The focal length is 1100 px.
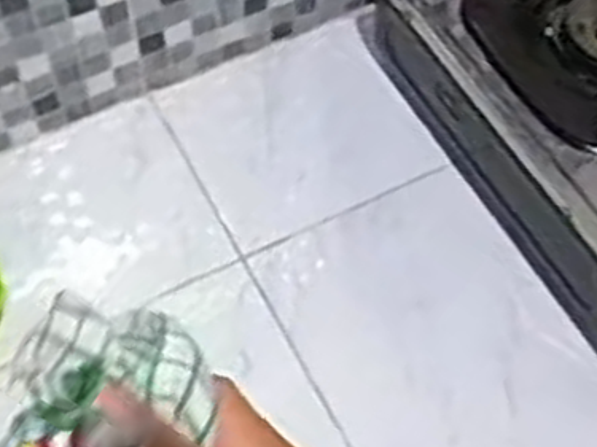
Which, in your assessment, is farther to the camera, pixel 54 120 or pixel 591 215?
pixel 54 120

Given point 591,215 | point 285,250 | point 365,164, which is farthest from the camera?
point 365,164

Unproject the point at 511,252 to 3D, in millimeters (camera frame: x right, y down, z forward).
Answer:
(168, 23, 866)

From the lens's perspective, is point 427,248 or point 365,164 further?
point 365,164

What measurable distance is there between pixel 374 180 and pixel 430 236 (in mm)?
109

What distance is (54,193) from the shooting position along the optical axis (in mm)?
890

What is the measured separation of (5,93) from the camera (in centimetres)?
89.2

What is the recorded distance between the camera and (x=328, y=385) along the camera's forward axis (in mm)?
817

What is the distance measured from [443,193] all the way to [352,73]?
0.152 meters

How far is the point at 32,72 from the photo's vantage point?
88.7cm

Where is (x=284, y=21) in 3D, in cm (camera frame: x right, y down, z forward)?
(-1.3, -18.0, 97.3)

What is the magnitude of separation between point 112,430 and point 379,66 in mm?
651

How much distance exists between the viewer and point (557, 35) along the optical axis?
848mm

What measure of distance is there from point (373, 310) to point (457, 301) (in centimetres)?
6.6

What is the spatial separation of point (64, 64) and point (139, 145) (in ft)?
0.305

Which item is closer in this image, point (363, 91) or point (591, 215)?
point (591, 215)

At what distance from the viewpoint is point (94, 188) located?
0.904m

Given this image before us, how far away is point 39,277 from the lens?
849 mm

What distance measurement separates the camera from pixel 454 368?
821 mm

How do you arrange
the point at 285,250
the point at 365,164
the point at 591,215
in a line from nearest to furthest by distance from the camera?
the point at 591,215 → the point at 285,250 → the point at 365,164

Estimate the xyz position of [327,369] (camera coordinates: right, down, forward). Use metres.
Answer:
(0.021, 0.108, 0.820)

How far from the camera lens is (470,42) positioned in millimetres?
854

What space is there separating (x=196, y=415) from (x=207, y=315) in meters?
0.461
